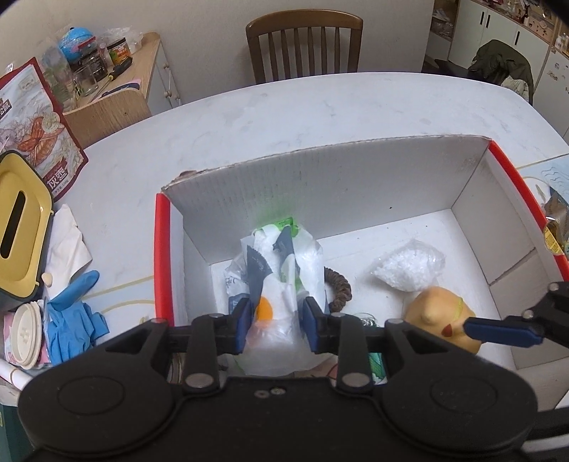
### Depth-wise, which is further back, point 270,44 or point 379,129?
Point 270,44, I'd say.

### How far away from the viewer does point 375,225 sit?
Depth: 24.6 centimetres.

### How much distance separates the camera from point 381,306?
20.9 centimetres from the camera.

